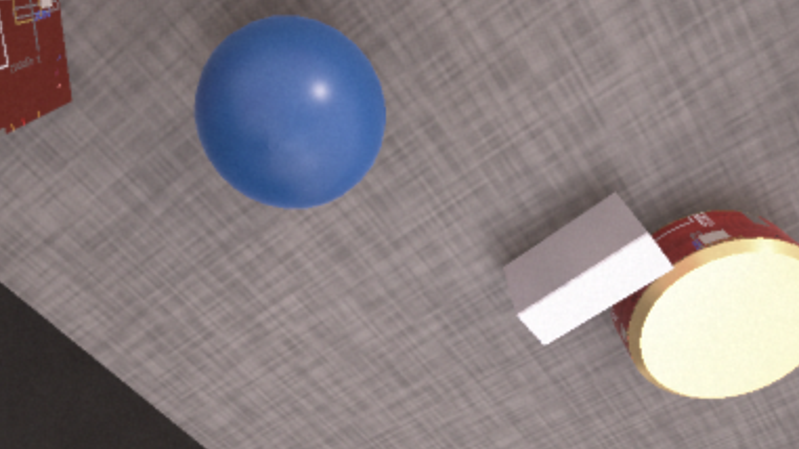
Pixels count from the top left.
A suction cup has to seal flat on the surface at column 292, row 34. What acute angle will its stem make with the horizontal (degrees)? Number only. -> 22
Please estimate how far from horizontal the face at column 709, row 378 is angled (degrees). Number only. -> 0
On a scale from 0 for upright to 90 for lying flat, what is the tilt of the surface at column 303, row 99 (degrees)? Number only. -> 60
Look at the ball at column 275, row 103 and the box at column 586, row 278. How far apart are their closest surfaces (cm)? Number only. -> 8.6
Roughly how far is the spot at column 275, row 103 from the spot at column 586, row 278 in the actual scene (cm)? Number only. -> 13.6
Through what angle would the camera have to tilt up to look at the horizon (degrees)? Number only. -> 63
